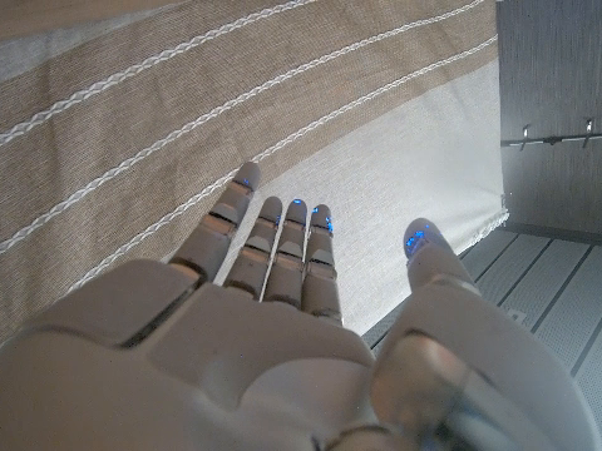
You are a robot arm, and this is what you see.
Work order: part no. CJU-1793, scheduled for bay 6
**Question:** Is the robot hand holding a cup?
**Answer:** No, the robot hand isn't holding a cup.

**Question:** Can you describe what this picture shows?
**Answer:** A grey robot hand with blue glints on its fingertips reaches out in front of a brown and off-white cloth, with grey panelled surfaces to the right.

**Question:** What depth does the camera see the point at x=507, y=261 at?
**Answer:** 179.2 cm

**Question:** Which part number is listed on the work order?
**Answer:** CJU-1793

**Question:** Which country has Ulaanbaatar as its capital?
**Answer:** Ulaanbaatar is the capital of Mongolia.

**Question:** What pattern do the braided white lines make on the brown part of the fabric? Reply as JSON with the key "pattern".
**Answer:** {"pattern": "stripes"}

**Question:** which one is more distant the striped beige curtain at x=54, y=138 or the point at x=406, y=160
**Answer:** the point at x=406, y=160

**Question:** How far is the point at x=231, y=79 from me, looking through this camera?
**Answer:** 53.8 cm

